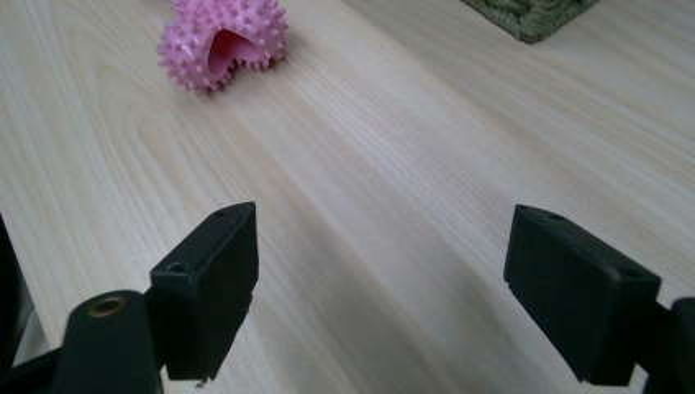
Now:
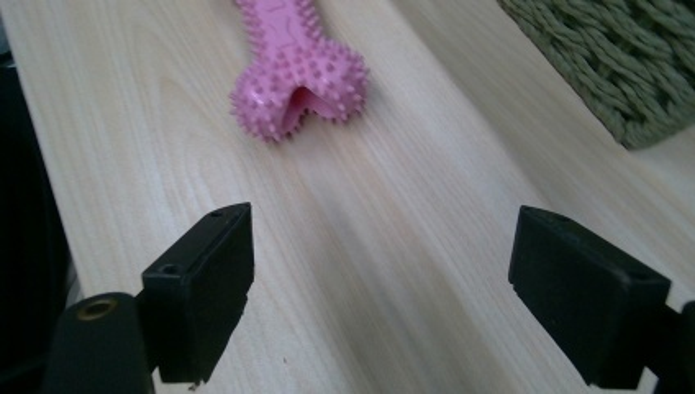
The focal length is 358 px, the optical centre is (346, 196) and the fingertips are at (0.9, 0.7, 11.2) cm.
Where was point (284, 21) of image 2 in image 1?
out of view
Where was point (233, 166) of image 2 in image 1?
[171, 124]
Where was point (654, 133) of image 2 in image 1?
[542, 14]
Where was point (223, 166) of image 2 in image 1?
[162, 126]
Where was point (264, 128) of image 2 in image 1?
[192, 71]
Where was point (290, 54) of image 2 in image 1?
[209, 3]
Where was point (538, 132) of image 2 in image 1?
[448, 45]
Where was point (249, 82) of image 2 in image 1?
[173, 31]
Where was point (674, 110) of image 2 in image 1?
out of view
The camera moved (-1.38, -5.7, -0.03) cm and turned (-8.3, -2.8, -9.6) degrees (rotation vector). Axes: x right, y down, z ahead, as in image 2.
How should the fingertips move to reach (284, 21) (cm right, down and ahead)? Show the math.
In image 1: out of view, so can't triangulate
Depth by eye ≈ 14.9 cm
Right of the camera = (x - centre x) × depth / focal length = (284 - 346) × 14.9 / 358 = -2.6 cm
Down from the camera = (y - centre y) × depth / focal length = (21 - 196) × 14.9 / 358 = -7.3 cm
From the fingertips = (right, down, depth) - fingertips = (-2.6, -7.3, 14.9) - (0.9, 0.7, 11.2) = (-3.5, -8.0, 3.7) cm
Would closing now pinch that exact spot? no
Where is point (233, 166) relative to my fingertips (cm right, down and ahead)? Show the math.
In image 1: (171, 124)
Lens distortion: small
With the camera's turn undone = (171, 124) rotated by (8.3, 2.8, 9.6) degrees = (204, 42)
Shift in y = 42 - 166 = -124 px
Pixels from centre = 42 - 196 = -154 px
Depth = (focal length × move down - pixels from centre × move ahead) / shift = (358 × (-5.7) - (-154) × (-0.03)) / (-124) = (-2040.6 - 4.62) / (-124) = -2045.22 / (-124) = 16.5 cm
Right of the camera = (x - centre x) × depth / focal length = (233 - 346) × 16.5 / 358 = -5.2 cm
Down from the camera = (y - centre y) × depth / focal length = (166 - 196) × 16.5 / 358 = -1.4 cm
From the fingertips = (right, down, depth) - fingertips = (-5.2, -1.4, 16.5) - (0.9, 0.7, 11.2) = (-6.1, -2.1, 5.3) cm
Would closing now pinch that exact spot? no
